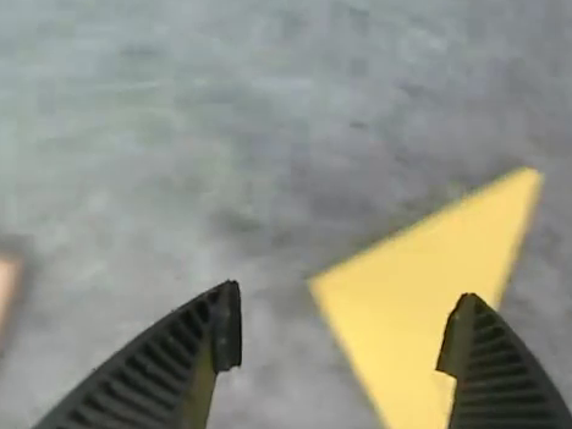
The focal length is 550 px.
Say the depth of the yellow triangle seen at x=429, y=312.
0.150 meters
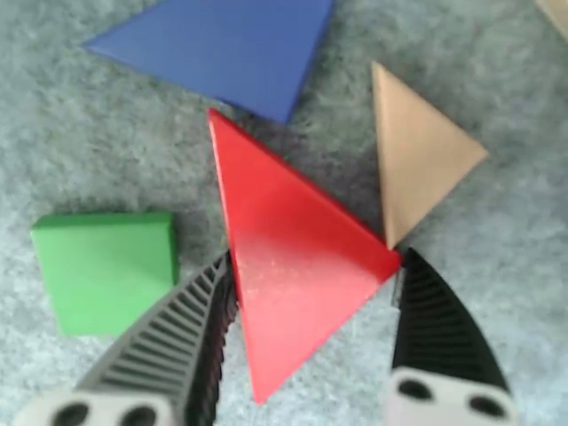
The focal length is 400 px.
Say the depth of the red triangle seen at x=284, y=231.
0.110 meters
